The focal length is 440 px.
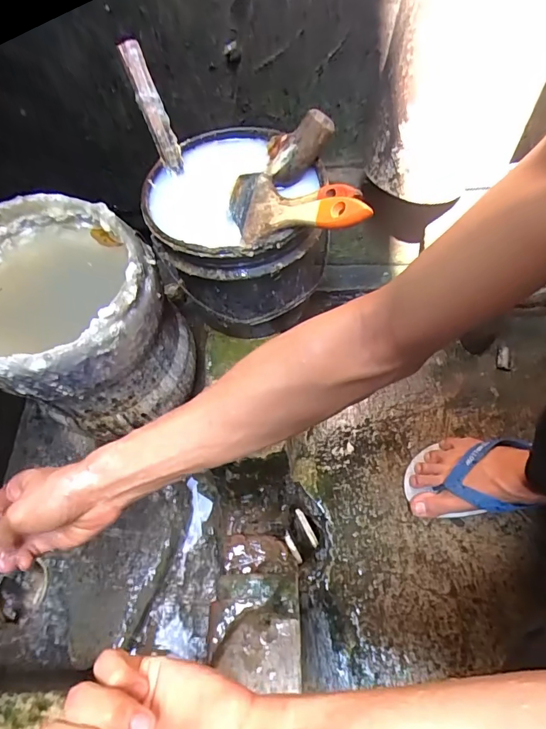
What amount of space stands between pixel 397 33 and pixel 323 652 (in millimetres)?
648

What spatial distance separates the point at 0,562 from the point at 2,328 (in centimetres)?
29.7

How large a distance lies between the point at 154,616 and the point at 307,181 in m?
0.571

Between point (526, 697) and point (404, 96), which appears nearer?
point (526, 697)

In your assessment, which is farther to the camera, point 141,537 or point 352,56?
point 141,537

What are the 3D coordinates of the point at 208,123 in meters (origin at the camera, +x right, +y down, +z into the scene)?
(-0.087, -0.326, 0.593)

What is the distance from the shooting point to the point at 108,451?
0.351 m

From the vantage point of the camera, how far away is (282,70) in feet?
1.735

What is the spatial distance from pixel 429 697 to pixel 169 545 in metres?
0.434

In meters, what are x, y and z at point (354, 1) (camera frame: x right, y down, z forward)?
(0.082, -0.362, 0.437)

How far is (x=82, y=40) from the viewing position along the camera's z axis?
0.506m

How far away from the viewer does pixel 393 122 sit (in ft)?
1.551

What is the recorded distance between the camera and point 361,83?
53.4cm

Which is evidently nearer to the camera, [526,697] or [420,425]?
[526,697]

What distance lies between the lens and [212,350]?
0.587 meters

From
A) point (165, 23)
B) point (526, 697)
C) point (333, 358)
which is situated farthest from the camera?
point (165, 23)

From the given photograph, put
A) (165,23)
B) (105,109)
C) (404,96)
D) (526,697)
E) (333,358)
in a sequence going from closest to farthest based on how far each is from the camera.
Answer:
(526,697), (333,358), (404,96), (165,23), (105,109)

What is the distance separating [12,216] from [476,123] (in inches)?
22.65

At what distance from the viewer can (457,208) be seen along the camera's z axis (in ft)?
1.961

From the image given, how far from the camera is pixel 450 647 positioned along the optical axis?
492 millimetres

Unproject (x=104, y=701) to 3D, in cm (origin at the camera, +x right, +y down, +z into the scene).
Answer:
(-8.3, 16.6, 21.6)

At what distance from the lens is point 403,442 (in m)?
0.602

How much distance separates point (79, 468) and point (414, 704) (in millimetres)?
272
